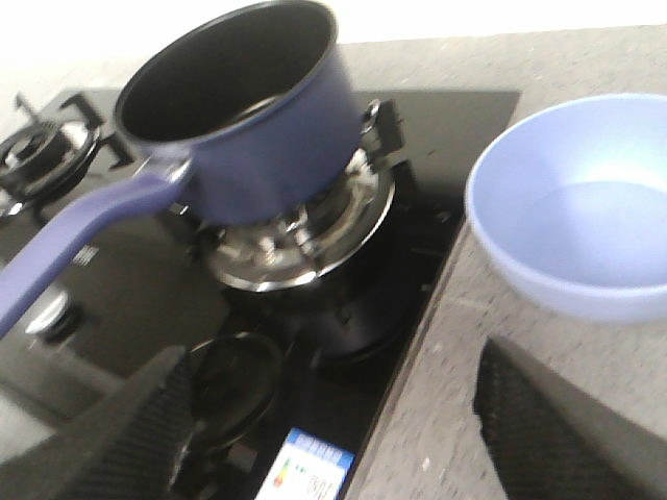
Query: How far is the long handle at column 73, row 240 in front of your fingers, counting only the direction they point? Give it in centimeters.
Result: 15.3 centimeters along the approach axis.
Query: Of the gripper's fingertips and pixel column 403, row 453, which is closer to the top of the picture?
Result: The gripper's fingertips are nearer the top of the picture than pixel column 403, row 453.
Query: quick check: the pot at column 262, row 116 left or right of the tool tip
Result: Looks like left.
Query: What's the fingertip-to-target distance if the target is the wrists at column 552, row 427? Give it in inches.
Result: 1.9 inches.
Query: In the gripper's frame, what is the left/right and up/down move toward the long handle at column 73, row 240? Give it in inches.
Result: It's 5.3 inches to the left and 0.9 inches down in the gripper's frame.
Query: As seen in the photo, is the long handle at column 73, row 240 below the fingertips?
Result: No.
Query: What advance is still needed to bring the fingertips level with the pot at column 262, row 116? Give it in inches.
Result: Roughly 7.9 inches.
